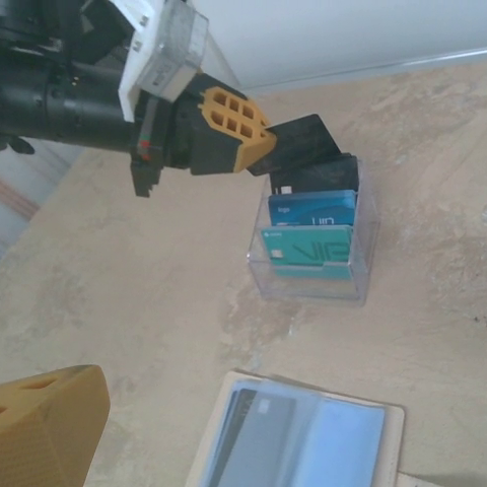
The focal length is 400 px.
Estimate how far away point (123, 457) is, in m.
0.361
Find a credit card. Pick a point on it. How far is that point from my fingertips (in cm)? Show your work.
Where the fingertips would meet: pixel (305, 385), depth ~ 9.4 cm
Credit card: pixel (322, 207), depth ~ 36.4 cm
Ahead = object depth - fingertip depth = 36.4 - 9.4 = 27.0 cm
Right of the fingertips ~ 1.7 cm
Down from the fingertips ~ -6.4 cm
Straight-line distance = sqrt(ahead**2 + right**2 + down**2) = sqrt(27.0**2 + 1.7**2 + (-6.4)**2) = 27.8 cm
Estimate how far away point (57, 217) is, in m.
0.657
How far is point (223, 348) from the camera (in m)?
0.385
